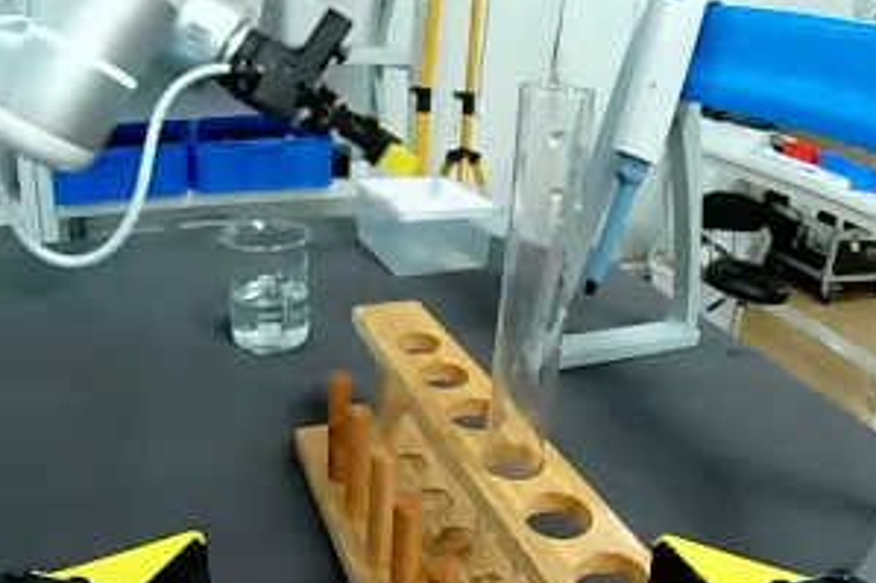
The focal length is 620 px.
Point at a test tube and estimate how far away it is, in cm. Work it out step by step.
Position in the image: (543, 265)
Opposite edges: (501, 276), (574, 284)
Span in pixels = √((574 − 501)² + (284 − 276)²) = 73 px
Actual span ≈ 2.2 cm
Depth = focal length × actual span / span in pixels = 620 × 2.2 / 73 = 18.7 cm
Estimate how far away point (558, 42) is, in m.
2.408
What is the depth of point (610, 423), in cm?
38.1
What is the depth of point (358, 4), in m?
1.601
